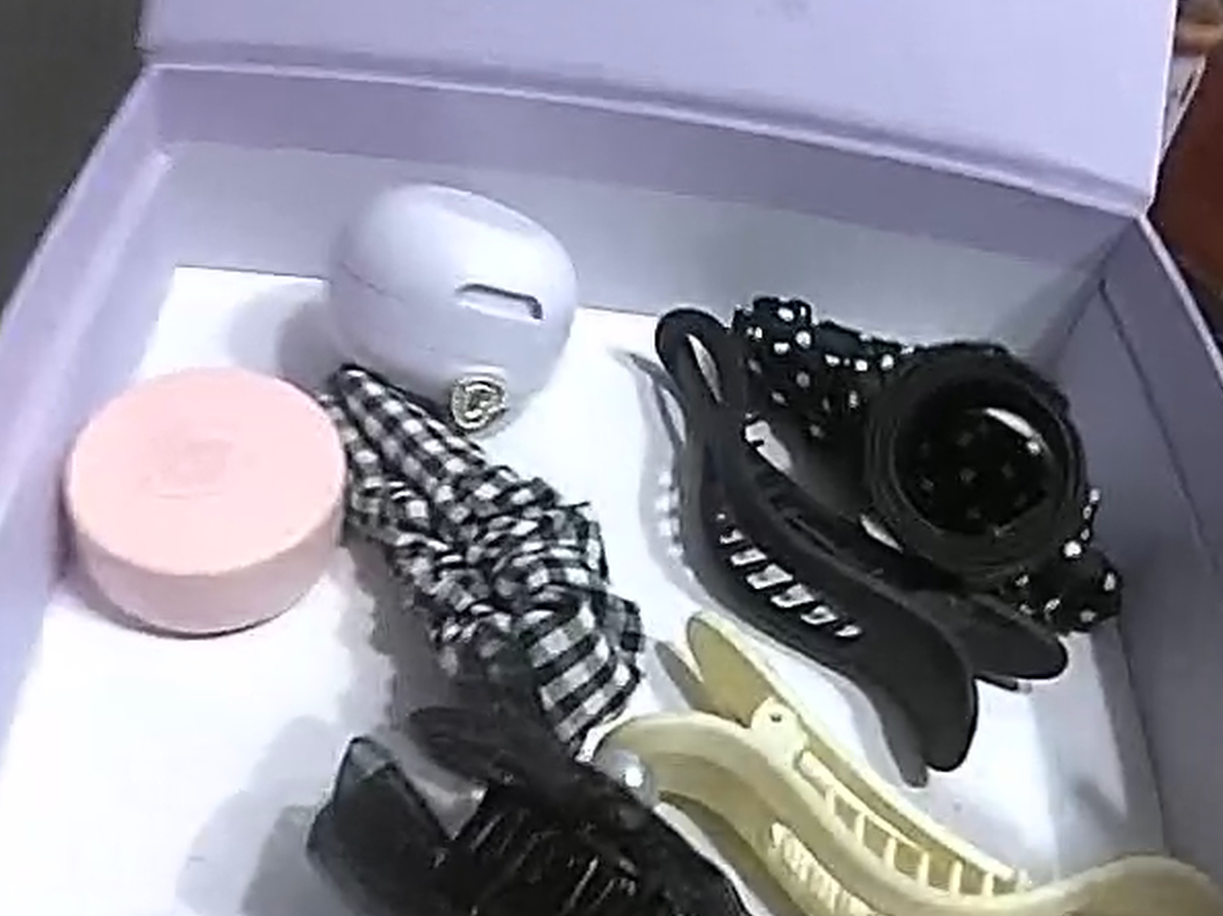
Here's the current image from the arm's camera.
**Suppose the cream clip at pixel 902,857 gets packed so it sits right over the black sheer bow clip at pixel 511,888. In the photo, does the cream clip at pixel 902,857 move right or left?
A: right B: left**
B

**If the photo were rotated 90 degrees clockwise, which would be further left: the gingham scrunchie or the black sheer bow clip at pixel 511,888?
A: the black sheer bow clip B: the gingham scrunchie**
A

**Suppose the camera were aimed squarely at the cream clip at pixel 902,857. Which way, right or left, should it pan to center the gingham scrunchie?
A: right B: left**
B

**If the robot turns its camera a little to the right, does the pink round case at pixel 206,517 move toward the middle of the view?
A: yes B: no**
B

